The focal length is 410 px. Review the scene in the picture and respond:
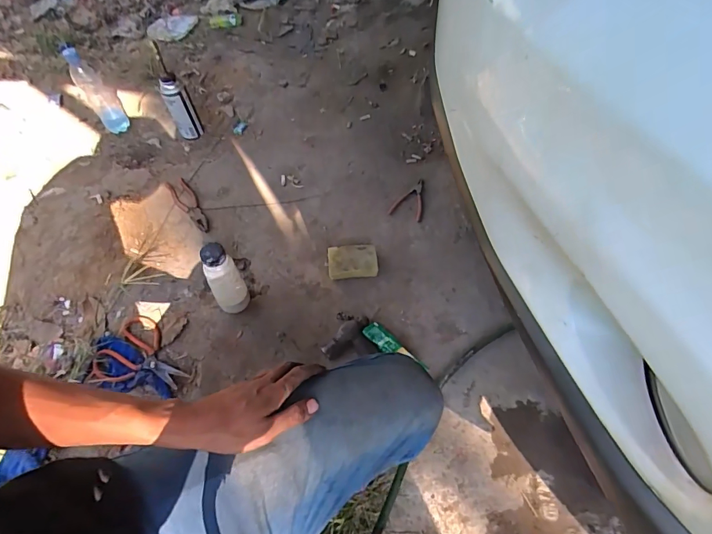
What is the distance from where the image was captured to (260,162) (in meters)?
1.138

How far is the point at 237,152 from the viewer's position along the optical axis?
115.5 centimetres

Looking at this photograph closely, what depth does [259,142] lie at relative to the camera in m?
1.212

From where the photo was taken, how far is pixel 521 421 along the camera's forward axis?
0.717 m

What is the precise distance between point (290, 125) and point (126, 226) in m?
0.537

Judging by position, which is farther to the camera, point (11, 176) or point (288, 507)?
point (11, 176)

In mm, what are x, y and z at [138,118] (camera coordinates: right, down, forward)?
(-694, -477, 1341)

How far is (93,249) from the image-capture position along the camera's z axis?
98.5cm

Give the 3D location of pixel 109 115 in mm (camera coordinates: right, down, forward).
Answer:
(-750, -462, 1279)

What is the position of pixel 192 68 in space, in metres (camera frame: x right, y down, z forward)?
(-0.582, -0.712, 1.495)

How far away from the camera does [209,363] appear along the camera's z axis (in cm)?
81.9

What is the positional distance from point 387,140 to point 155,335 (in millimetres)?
786

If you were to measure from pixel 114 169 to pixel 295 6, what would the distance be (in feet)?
3.365

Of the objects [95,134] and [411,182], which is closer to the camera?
[411,182]

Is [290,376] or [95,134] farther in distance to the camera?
[95,134]

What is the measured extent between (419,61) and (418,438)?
3.926ft

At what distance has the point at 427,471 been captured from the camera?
673 millimetres

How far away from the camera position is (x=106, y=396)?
0.426 meters

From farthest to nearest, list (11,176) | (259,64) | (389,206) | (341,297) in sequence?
(259,64)
(11,176)
(389,206)
(341,297)

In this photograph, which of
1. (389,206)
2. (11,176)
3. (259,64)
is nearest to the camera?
(389,206)

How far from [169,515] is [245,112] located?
3.775 feet

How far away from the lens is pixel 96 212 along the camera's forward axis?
3.471 feet

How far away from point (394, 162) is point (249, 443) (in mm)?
869
